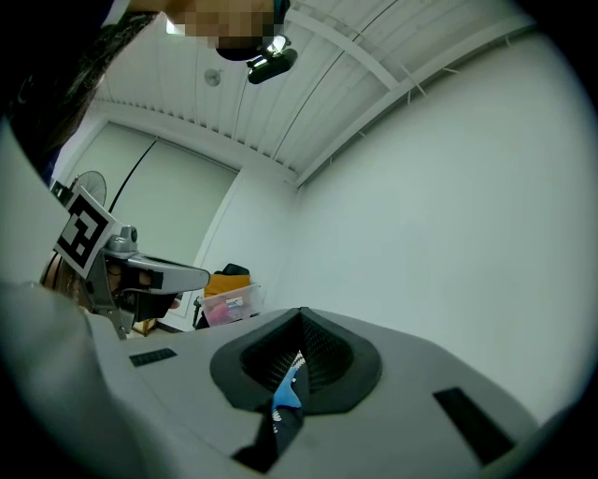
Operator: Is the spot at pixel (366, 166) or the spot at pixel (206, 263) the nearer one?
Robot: spot at pixel (366, 166)
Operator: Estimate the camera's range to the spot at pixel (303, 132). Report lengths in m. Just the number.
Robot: 1.54
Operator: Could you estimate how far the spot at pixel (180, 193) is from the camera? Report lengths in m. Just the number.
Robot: 1.64
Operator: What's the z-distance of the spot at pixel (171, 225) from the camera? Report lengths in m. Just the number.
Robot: 1.51
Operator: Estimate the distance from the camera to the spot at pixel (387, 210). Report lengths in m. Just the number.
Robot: 0.75
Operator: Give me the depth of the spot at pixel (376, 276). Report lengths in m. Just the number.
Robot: 0.67
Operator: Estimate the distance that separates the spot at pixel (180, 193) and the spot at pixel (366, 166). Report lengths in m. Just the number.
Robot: 2.39
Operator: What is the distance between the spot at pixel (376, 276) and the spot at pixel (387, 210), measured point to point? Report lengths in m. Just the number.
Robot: 0.39
